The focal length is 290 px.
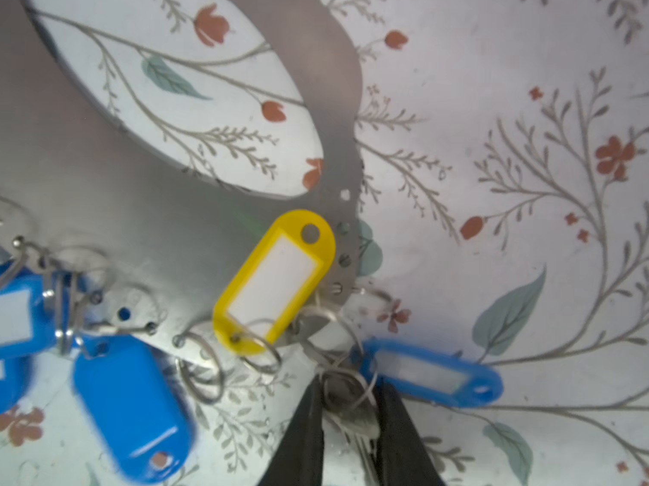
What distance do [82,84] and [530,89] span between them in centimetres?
14.4

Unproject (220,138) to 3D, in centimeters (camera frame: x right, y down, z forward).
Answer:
(-3.3, -3.2, 9.7)

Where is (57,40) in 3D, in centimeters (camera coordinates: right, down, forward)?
(-8.4, -6.0, 9.9)

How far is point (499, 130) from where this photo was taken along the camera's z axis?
8.8cm

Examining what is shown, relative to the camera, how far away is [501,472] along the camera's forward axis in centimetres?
9.7

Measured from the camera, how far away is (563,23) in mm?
83

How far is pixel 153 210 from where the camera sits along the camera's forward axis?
0.101m

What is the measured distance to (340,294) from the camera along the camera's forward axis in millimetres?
97

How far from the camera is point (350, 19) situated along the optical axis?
0.089m

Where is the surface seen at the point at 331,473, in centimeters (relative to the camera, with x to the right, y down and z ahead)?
(0.3, 7.5, 10.2)

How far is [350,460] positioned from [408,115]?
11.2cm

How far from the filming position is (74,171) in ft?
0.334

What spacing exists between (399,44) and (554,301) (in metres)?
0.095

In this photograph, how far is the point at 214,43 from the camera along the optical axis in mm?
94

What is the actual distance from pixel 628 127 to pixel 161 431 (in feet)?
0.590

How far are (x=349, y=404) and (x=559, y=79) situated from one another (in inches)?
4.72

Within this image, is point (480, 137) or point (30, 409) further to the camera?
point (30, 409)

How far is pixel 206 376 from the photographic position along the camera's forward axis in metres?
0.104

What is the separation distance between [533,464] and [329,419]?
73 millimetres
